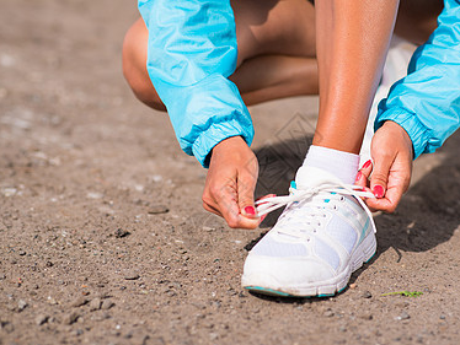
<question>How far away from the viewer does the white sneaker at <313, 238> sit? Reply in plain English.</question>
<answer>I'd estimate 89cm.</answer>
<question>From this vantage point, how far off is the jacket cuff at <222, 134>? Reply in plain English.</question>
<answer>Maybe 90cm.</answer>
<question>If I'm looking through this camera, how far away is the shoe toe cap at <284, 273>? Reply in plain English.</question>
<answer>86cm from the camera.</answer>
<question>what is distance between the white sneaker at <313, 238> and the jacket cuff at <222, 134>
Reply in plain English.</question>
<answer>Somewhere around 16cm.</answer>
